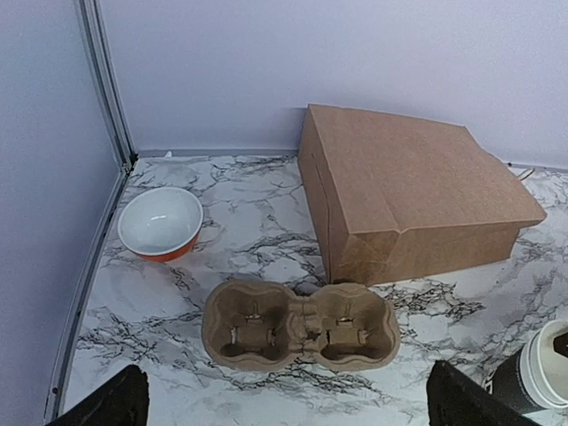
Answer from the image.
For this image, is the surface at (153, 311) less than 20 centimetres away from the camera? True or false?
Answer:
false
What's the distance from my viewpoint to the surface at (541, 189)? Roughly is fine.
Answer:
It's roughly 58 centimetres from the lens.
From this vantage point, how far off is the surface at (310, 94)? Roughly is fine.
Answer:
The surface at (310, 94) sits about 54 centimetres away.
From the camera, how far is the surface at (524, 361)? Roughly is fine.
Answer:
That's 24 centimetres.
